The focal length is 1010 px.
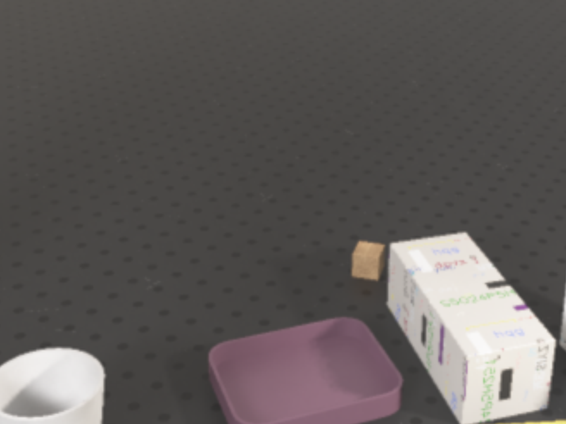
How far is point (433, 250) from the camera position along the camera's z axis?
0.964m

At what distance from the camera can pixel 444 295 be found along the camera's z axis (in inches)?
35.25

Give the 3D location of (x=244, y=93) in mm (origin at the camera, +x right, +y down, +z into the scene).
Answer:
(-57, -177, 1522)

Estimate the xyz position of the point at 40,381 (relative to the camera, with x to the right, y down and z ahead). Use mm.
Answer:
(-184, 129, 807)

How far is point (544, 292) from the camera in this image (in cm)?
102.7

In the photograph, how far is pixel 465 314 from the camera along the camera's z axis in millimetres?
868

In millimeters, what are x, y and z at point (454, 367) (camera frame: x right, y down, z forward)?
(144, 131, 847)

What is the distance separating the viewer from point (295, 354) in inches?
37.04

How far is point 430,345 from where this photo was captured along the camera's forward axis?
90.0 cm

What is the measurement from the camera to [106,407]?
2.912ft

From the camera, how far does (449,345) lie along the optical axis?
853 millimetres

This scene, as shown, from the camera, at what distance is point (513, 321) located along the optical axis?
2.812 feet
